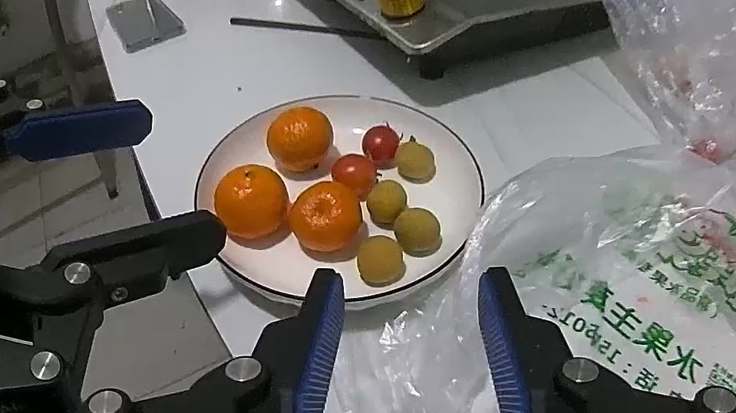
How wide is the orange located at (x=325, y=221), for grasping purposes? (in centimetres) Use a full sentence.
A grasp on the orange located at (x=325, y=221) requires a jaw opening of about 4.1 cm.

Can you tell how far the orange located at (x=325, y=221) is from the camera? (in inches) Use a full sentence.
The z-distance from the camera to the orange located at (x=325, y=221) is 9.9 in.

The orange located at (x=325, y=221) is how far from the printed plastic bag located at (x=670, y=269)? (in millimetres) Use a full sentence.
The printed plastic bag located at (x=670, y=269) and the orange located at (x=325, y=221) sit about 231 mm from each other.

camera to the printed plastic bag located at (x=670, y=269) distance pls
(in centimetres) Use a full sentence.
Relative to the camera, the printed plastic bag located at (x=670, y=269) sits at a depth of 28.3 cm.

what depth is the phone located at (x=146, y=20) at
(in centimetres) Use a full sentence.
The estimated depth of the phone located at (x=146, y=20) from the camera is 51.0 cm.

